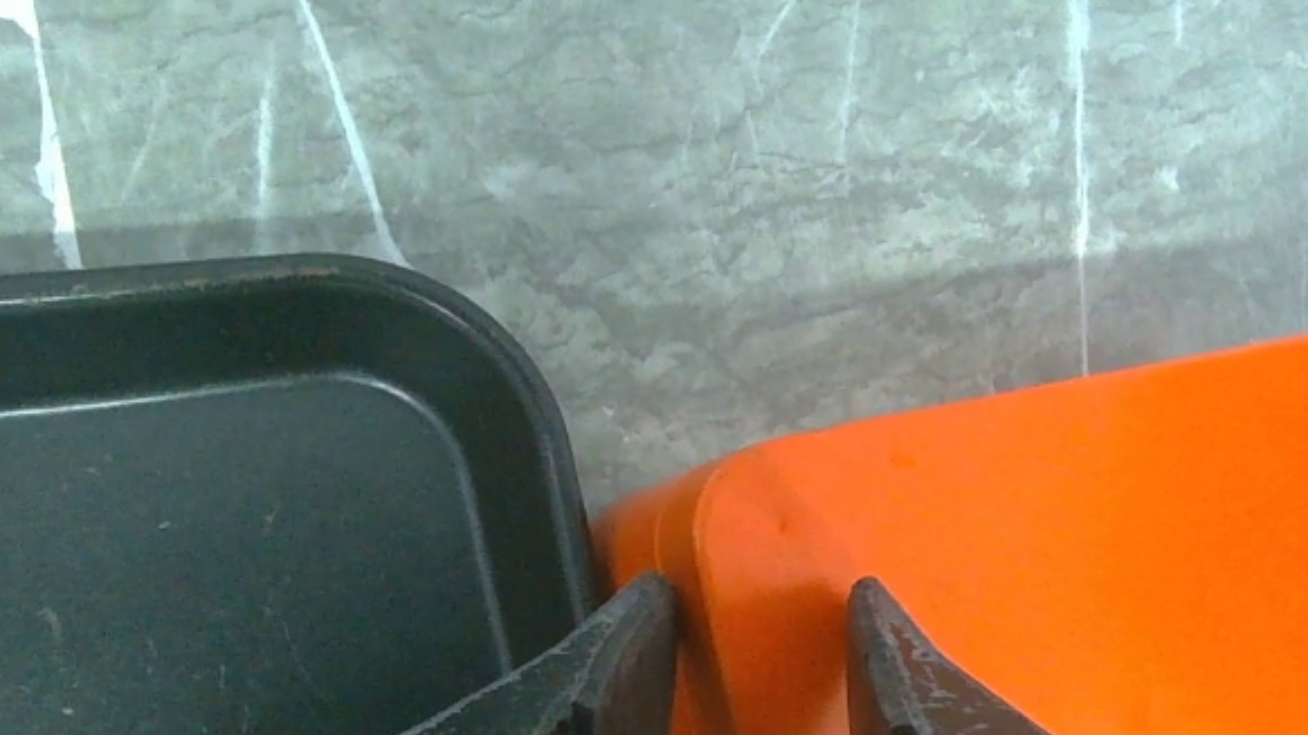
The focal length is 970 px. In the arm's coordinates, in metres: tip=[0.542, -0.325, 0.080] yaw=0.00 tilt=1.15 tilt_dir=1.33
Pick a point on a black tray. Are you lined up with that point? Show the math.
Black tray: pixel (221, 531)
Where the gripper would land, going straight down: (757, 589)
Offset right in the image: about -0.076 m
Offset up in the image: about 0.011 m
Image right, in the arm's axes = (cos(yaw), sin(yaw)) = (cos(0.00), sin(0.00)) = (1.000, 0.000)
Image up, in the arm's axes = (-sin(yaw), cos(yaw)) = (0.000, 1.000)
Move = offset right * image right + offset up * image up = -0.076 * (1.000, 0.000) + 0.011 * (0.000, 1.000) = (-0.076, 0.011) m
New position = tip + move = (0.542, -0.325) + (-0.076, 0.011) = (0.466, -0.314) m
Distance to move = sqrt((-0.076)^2 + 0.011^2) = 0.077 m
Lined up (within 0.02 m)? 0.077 >= 0.02, so no
